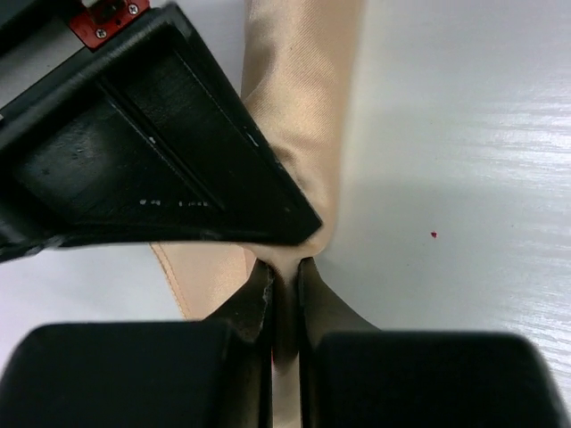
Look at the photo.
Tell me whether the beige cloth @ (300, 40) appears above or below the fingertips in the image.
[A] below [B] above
[B]

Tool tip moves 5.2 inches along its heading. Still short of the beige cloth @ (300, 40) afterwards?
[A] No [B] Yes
[A]

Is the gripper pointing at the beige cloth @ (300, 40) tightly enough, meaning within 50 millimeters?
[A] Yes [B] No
[B]

